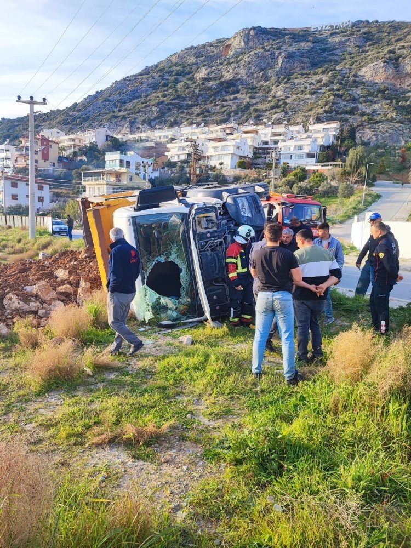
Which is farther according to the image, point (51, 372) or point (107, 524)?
point (51, 372)

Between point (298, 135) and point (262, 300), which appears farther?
point (298, 135)

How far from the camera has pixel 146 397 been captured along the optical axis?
13.2 feet

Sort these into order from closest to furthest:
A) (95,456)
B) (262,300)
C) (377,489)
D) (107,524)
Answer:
(107,524)
(377,489)
(95,456)
(262,300)

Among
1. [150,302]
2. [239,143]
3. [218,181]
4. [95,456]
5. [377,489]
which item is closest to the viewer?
[377,489]

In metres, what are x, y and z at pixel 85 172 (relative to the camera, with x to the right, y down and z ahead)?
(-21.90, -18.41, 66.69)

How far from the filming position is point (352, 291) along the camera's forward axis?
926 cm

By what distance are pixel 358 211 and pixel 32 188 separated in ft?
88.8

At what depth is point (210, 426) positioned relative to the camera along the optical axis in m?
3.51

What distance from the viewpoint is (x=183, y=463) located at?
2.98 m

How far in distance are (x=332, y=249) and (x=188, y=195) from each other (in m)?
4.03

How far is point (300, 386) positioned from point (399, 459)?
4.49ft

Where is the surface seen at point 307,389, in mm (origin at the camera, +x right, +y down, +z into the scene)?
(1061, 1203, 3803)

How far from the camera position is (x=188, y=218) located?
6262 millimetres

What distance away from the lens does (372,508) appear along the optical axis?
2.37 m

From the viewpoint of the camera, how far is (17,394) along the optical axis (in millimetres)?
4230

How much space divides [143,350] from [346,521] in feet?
12.6

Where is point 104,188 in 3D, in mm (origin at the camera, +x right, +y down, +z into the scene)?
(-15468, -13037, 56031)

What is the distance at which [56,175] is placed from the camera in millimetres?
72688

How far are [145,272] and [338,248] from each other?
337 centimetres

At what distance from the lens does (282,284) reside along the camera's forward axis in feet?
13.4

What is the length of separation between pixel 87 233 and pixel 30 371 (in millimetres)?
7890

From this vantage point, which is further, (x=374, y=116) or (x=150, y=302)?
(x=374, y=116)
